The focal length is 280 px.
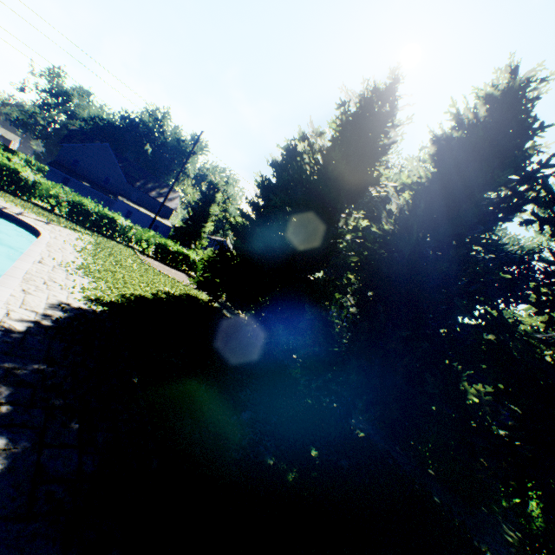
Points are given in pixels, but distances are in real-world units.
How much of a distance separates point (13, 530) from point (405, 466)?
8767 millimetres

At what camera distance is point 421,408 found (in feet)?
21.1

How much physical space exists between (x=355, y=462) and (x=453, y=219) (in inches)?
270

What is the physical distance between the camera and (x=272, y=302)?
40.3 feet

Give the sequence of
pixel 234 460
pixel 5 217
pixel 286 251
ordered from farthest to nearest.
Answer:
pixel 5 217 > pixel 286 251 > pixel 234 460

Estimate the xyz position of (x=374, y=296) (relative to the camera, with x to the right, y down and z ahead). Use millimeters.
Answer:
(3090, 596, 8867)

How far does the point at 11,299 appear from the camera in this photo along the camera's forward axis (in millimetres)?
5738

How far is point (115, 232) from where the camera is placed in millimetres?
22031

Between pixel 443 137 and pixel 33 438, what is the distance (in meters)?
10.9

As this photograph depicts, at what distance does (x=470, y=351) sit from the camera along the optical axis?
6535 mm

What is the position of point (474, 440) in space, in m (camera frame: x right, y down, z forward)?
(3.43, 2.82, 4.82)

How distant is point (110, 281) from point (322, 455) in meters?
9.29

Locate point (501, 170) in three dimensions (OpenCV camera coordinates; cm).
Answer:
(619, -296, 767)

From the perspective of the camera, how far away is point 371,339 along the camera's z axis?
7.25 meters

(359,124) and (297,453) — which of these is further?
(359,124)

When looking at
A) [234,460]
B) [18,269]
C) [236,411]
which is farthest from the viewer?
[18,269]

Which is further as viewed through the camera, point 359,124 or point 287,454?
point 359,124

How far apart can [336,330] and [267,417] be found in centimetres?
281

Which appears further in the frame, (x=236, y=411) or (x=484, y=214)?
(x=484, y=214)

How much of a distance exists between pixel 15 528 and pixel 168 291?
11.9 metres

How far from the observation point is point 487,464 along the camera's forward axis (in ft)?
14.5

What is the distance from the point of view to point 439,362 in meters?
6.98

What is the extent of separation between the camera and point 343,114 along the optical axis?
12.1 meters
